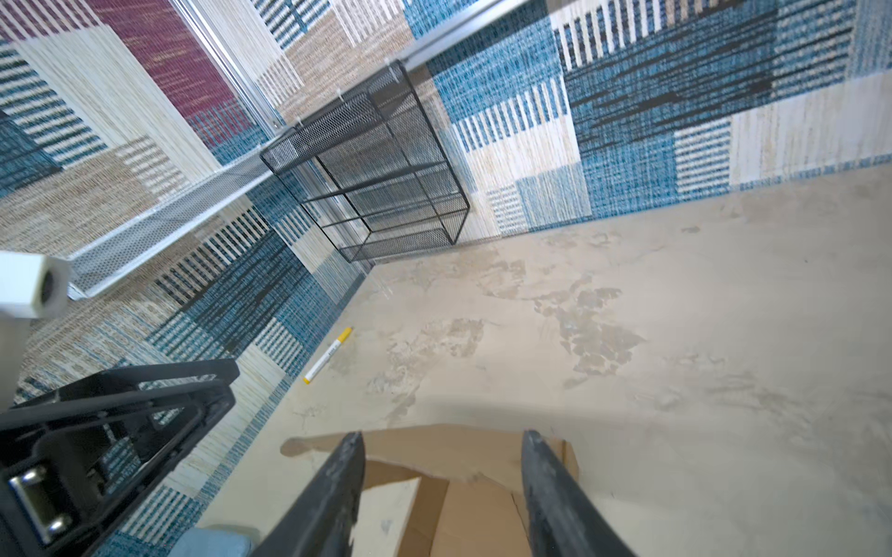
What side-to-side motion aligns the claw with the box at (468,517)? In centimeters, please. 3.0 centimetres right
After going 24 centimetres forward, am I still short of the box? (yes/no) no
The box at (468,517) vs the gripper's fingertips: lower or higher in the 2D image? lower
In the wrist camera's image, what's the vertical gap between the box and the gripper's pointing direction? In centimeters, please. 29.0 centimetres down
